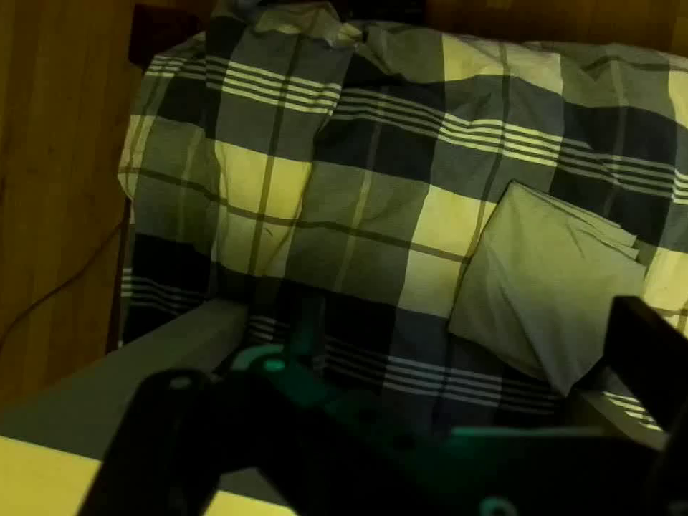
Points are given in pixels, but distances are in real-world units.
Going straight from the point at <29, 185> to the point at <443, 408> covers 41.6 inches.
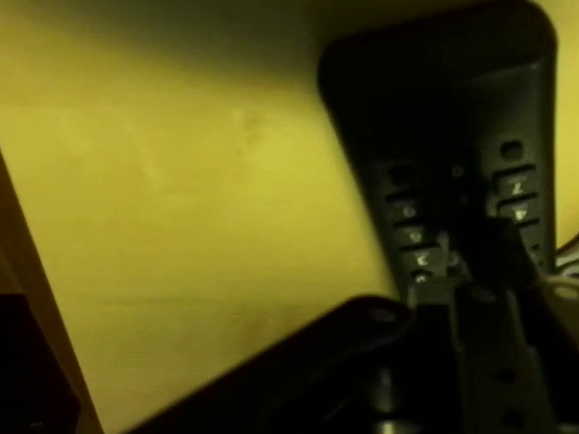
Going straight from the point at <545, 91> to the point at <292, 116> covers 2.5 inches.
